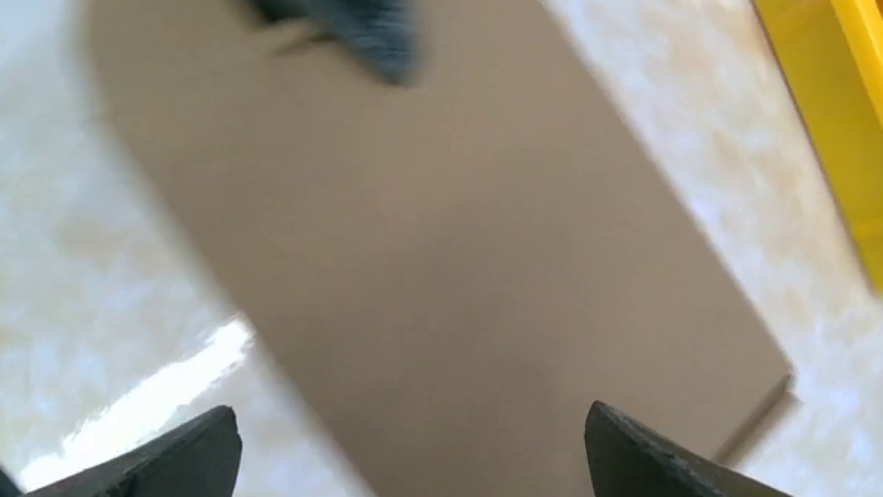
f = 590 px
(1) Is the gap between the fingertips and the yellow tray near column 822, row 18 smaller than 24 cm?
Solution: No
